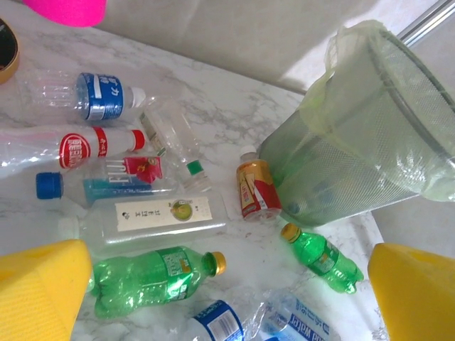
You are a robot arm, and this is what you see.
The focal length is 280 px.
Measured from the gripper fingertips, where does the green bottle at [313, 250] sit? Use millimetres and the camera axes x right, y down, z forward, and give x, y, z. (145, 106, 369)
